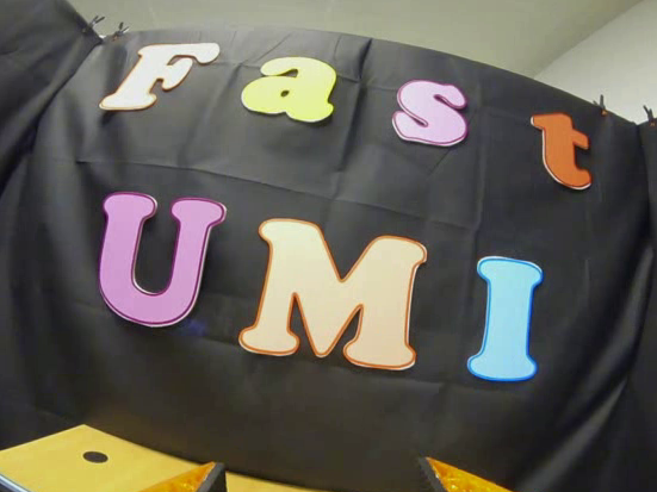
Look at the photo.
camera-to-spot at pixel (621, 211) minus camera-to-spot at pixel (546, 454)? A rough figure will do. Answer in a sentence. The spot at pixel (621, 211) is more remote from the camera than the spot at pixel (546, 454) by 183 mm.
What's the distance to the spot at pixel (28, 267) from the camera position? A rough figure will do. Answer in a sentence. Seen from the camera, the spot at pixel (28, 267) lies at a depth of 754 mm.
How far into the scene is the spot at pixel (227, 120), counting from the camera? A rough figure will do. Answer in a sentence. The spot at pixel (227, 120) appears at a camera distance of 899 mm.
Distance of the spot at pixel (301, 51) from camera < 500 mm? no
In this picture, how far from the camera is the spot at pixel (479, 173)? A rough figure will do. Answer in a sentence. Relative to the camera, the spot at pixel (479, 173) sits at a depth of 911 mm.
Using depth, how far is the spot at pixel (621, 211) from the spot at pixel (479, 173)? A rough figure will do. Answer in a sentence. Measured point to point, the spot at pixel (621, 211) and the spot at pixel (479, 173) are 498 mm apart.
